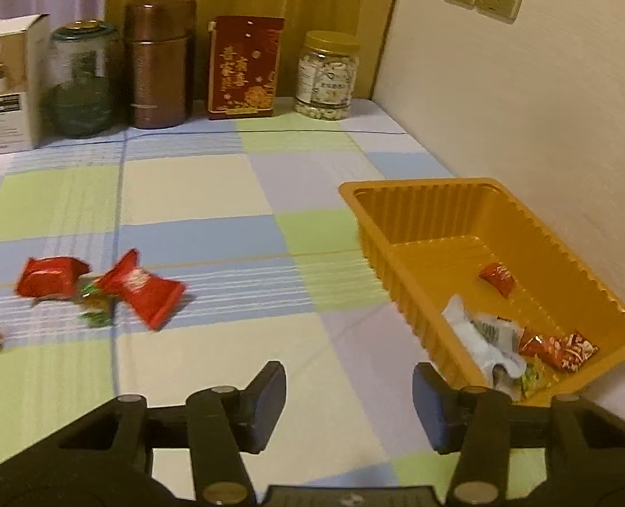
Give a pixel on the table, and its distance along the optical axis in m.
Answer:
(225, 191), 0.493 m

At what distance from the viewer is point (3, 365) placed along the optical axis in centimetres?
26.9

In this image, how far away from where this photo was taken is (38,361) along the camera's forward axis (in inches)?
11.09

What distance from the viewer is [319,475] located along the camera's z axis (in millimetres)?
251

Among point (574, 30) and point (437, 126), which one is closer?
point (574, 30)

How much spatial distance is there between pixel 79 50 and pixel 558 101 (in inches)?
24.43

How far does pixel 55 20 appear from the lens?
110.6 cm

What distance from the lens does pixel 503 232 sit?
0.452 meters

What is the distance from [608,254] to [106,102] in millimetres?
678

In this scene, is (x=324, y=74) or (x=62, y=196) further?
(x=324, y=74)

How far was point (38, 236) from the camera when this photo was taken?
1.277 ft

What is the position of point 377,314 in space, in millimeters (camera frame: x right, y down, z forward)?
(57, 53, 373)

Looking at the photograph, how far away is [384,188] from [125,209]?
282 mm

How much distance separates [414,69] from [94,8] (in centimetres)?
114.8

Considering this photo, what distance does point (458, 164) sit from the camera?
1.977 feet

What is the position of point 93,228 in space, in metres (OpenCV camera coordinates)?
(-0.234, -0.027, 0.415)

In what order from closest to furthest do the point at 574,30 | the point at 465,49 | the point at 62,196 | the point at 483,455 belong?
the point at 483,455 < the point at 574,30 < the point at 62,196 < the point at 465,49

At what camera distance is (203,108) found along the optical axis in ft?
2.202
